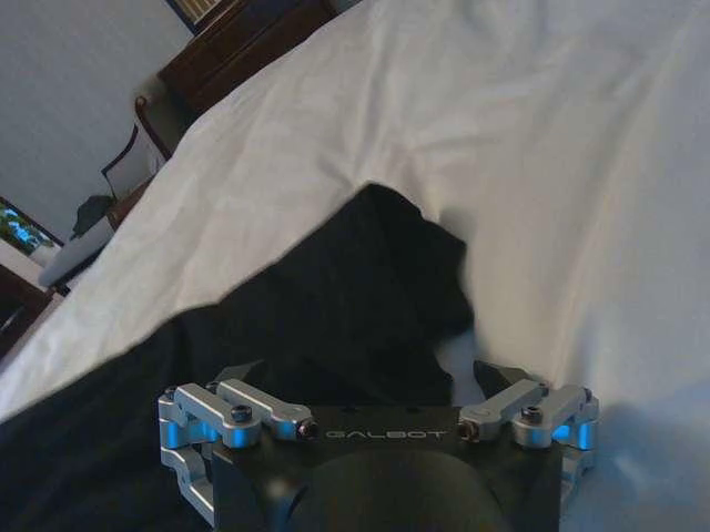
**Question:** I need to know which is nearer the camera, point 409,57 or point 189,92. Tell me briefly.
**Answer:** Point 409,57, it seems.

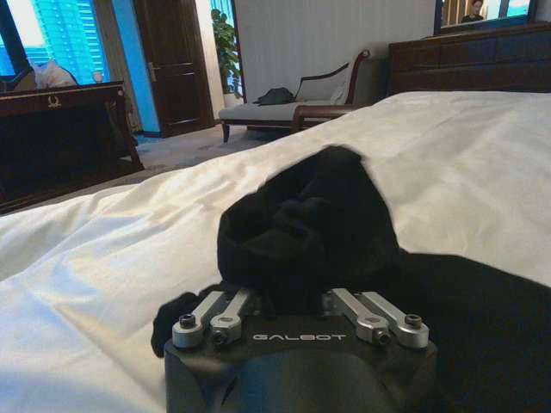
**Question:** I need to know which is nearer the camera, point 70,147 or point 411,120. Tell me briefly.
**Answer:** Point 411,120, it seems.

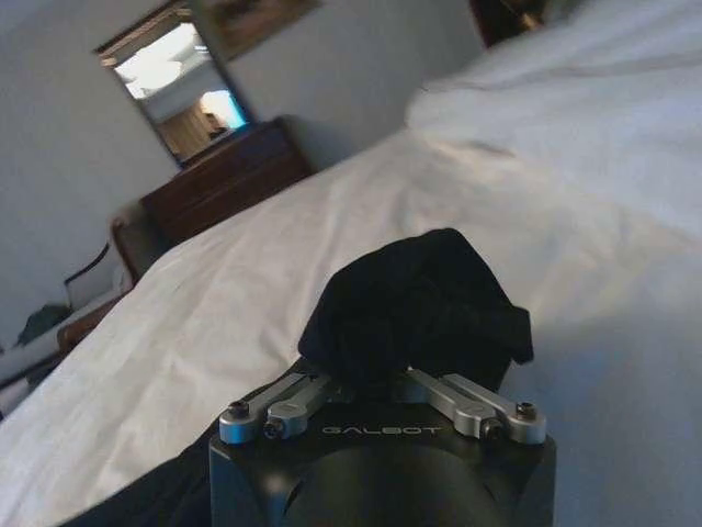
**Question:** I need to know which is nearer the camera, point 572,159 or point 387,69. Tell me briefly.
**Answer:** Point 572,159, it seems.

